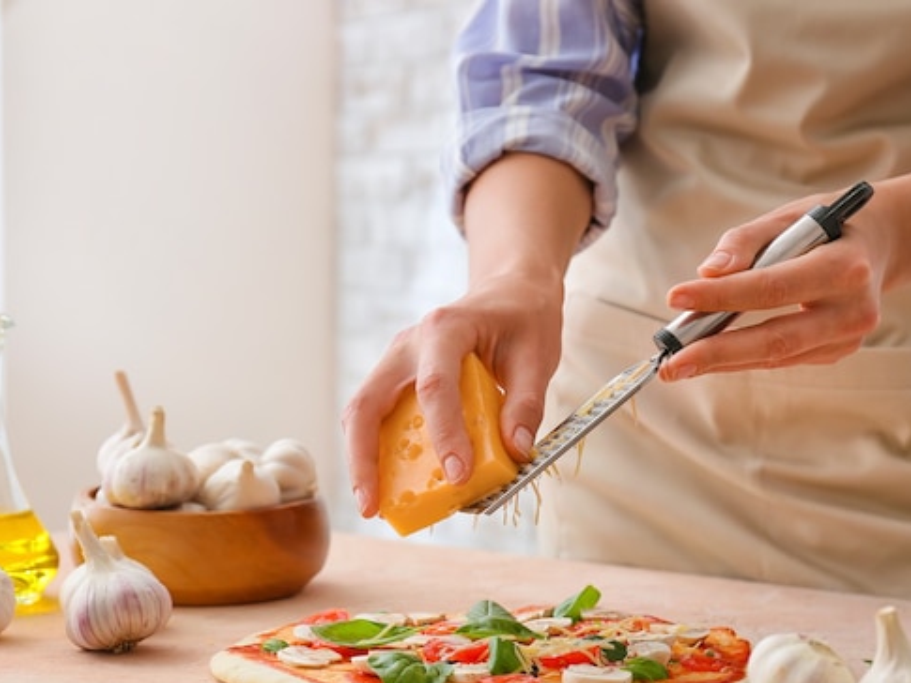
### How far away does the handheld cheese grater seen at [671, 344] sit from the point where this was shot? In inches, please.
~56.6 inches.

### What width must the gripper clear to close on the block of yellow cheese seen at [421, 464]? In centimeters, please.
~7.0 centimeters.

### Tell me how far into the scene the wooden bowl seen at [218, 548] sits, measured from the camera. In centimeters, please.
~158.7 centimeters.

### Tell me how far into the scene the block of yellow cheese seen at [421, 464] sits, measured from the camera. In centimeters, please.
~145.9 centimeters.

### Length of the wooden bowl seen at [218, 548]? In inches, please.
~6.0 inches.

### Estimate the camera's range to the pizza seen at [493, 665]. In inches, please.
~54.8 inches.

